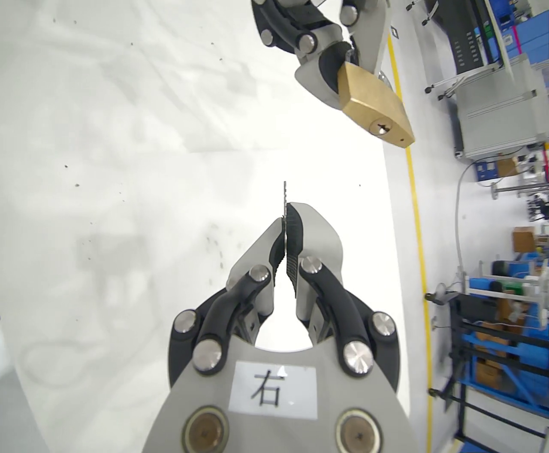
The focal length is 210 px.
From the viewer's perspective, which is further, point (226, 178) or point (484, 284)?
point (484, 284)

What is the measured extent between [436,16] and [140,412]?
169.66 inches

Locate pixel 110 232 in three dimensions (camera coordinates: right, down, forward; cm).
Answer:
(-18.3, 1.9, 21.0)

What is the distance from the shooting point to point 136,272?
0.218 meters

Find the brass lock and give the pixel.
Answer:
(377,107)

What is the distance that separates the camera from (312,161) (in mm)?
346

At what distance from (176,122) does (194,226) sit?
0.133 metres

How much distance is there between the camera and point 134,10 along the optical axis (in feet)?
0.746

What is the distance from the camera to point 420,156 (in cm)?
199.9

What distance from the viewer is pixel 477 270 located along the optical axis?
2599 mm

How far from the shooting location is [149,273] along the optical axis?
224 mm

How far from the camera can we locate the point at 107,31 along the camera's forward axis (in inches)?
8.41

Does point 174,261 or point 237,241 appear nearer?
point 174,261

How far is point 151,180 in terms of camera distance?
231 millimetres

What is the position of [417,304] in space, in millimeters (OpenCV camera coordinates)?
(1261, 810, 1789)

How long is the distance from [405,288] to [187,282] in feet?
6.454

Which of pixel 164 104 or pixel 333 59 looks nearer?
pixel 333 59

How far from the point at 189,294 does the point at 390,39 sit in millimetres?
2784

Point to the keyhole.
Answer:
(379, 125)

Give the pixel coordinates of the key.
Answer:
(285, 195)
